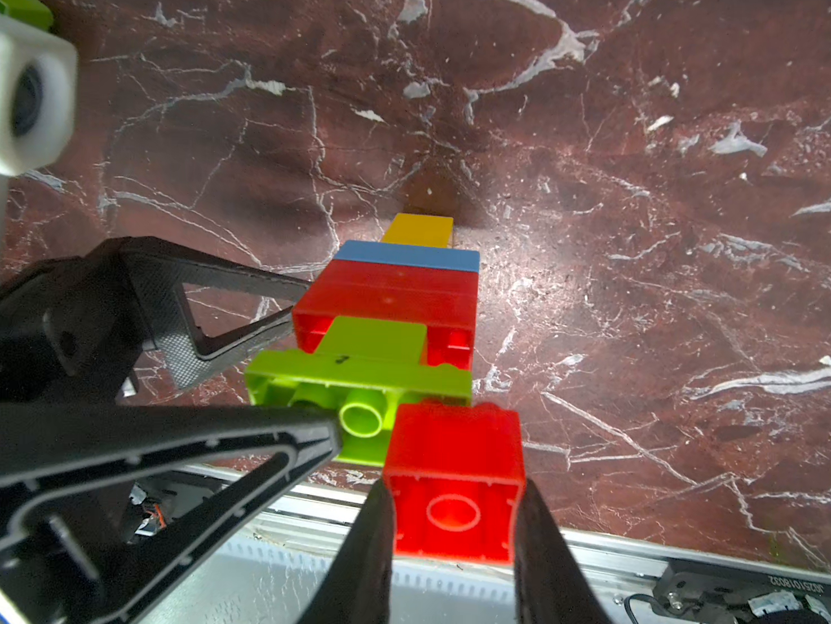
Where's the small red brick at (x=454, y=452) relative to you, gripper frame, all three ways? Answer: 0.0 cm right, 1.4 cm up, 0.1 cm forward
